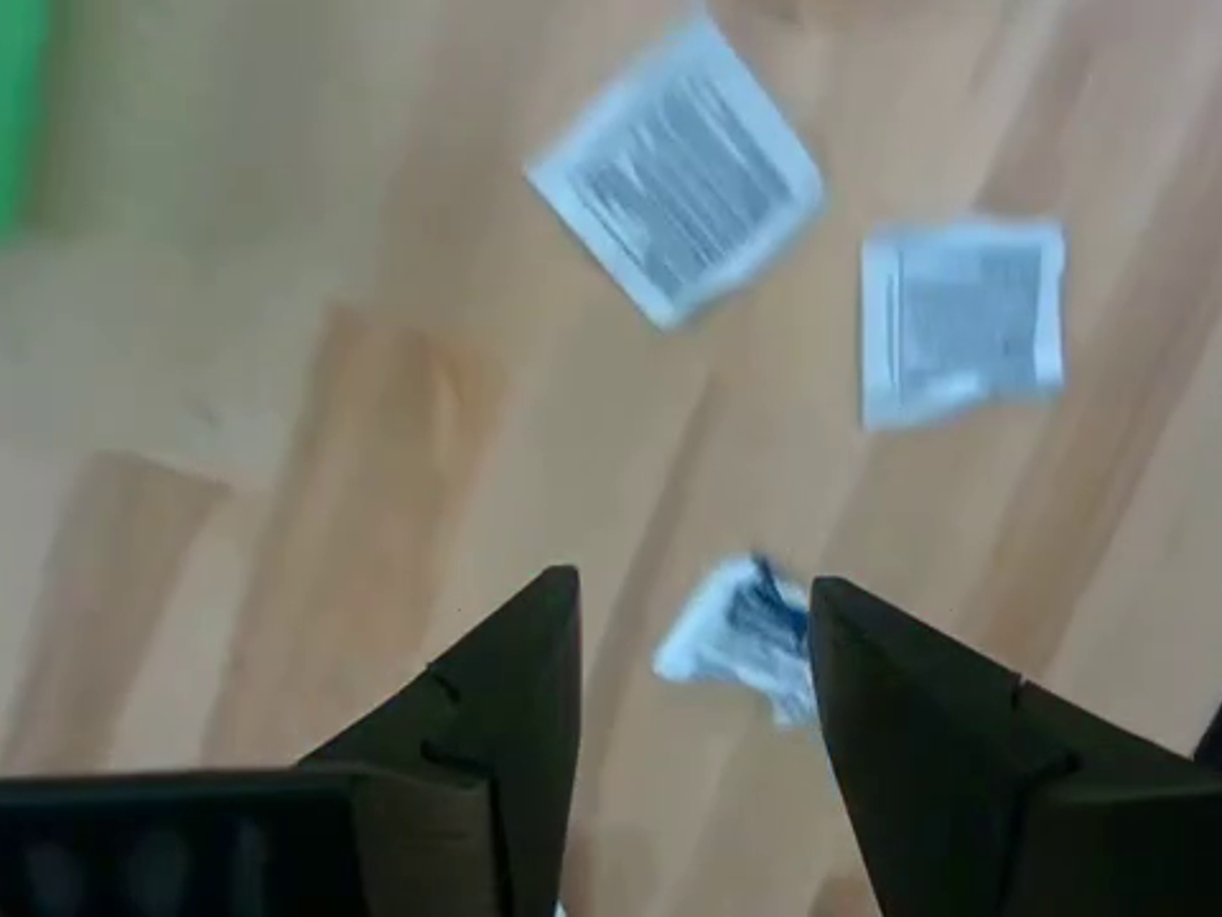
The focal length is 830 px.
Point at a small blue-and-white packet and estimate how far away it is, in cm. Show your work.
Location: (739, 640)
Edges: (737, 684), (781, 570)
Size in pixels = √((781 − 737)² + (684 − 570)²) = 122 px
Actual size ≈ 3.4 cm
Depth = focal length × actual size ÷ size in pixels = 830 × 3.4 ÷ 122 = 23.1 cm
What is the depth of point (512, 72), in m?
0.177
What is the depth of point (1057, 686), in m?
0.239
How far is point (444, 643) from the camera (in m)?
0.211
